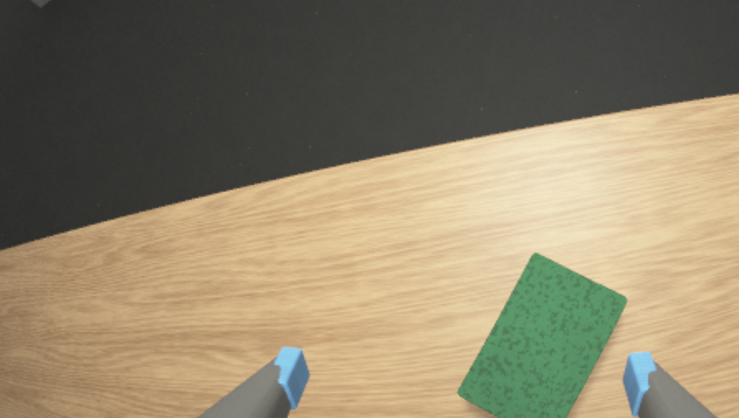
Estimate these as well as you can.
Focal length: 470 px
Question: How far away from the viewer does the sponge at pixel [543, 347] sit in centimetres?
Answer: 26.4cm

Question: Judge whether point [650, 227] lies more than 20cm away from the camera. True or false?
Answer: true

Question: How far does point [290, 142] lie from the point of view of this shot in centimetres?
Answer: 137.2cm

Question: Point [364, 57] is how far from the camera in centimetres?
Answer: 135.8cm

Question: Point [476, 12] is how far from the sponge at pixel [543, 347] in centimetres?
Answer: 121.0cm

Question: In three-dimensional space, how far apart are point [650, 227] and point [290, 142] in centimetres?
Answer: 118.7cm

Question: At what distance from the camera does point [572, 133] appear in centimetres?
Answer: 32.6cm

